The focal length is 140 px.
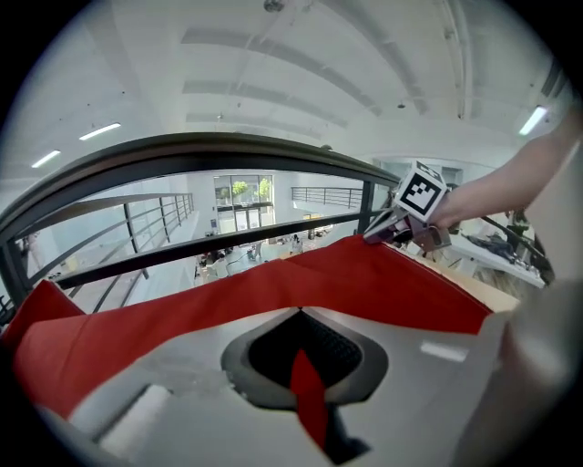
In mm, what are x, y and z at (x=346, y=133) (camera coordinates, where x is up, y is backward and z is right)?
(4032, -4362, 1942)

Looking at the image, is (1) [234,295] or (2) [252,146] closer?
(1) [234,295]

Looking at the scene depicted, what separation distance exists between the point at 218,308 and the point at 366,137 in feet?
19.052

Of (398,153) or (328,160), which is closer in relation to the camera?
(328,160)

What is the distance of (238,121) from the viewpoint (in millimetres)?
3600

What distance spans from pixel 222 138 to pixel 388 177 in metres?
0.773

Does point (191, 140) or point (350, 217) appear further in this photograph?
point (350, 217)

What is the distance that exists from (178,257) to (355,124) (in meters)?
6.070

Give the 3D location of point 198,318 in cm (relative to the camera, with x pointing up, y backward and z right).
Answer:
(-9.9, -13.3, -12.0)

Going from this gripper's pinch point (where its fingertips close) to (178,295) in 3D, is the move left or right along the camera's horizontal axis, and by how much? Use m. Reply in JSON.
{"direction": "left", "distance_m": 0.191}

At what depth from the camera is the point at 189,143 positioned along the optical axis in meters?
0.186

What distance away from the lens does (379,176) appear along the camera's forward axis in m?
0.569

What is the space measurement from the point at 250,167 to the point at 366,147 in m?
5.536

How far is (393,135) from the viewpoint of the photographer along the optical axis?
10.320ft

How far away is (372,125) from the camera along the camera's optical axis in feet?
11.530

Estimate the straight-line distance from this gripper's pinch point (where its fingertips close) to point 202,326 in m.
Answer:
0.137

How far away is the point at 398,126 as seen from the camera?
2.892 meters

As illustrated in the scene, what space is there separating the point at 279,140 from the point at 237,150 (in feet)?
0.344

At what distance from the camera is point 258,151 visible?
261 mm

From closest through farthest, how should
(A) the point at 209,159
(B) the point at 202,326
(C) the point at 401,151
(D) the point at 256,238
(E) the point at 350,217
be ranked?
1. (B) the point at 202,326
2. (A) the point at 209,159
3. (D) the point at 256,238
4. (E) the point at 350,217
5. (C) the point at 401,151

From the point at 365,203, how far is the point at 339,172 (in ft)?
0.898

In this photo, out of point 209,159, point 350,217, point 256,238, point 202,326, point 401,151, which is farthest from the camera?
point 401,151

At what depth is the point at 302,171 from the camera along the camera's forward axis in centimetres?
35.0

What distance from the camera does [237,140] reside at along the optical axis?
0.232m

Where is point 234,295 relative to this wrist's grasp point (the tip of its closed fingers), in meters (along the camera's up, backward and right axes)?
(-0.029, -0.067, -0.095)

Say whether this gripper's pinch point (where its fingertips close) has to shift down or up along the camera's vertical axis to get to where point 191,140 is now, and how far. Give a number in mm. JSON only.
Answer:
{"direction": "up", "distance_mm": 234}

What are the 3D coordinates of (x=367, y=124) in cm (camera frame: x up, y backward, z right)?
(391.8, -360.5, 245.6)
